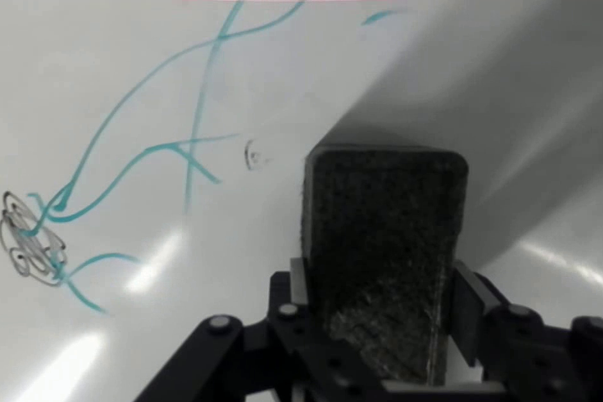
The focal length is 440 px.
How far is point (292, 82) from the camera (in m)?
0.148
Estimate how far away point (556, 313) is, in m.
0.167
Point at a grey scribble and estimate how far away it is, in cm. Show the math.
Location: (36, 257)
Opposite edges: (1, 218), (60, 276)
Apparent size = sqrt((60 - 1)**2 + (276 - 218)**2) = 83 px
True size ~ 2.9 cm
Distance = focal length * true size / apparent size = 440 * 2.9 / 83 = 15.4 cm
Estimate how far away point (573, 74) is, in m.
0.148
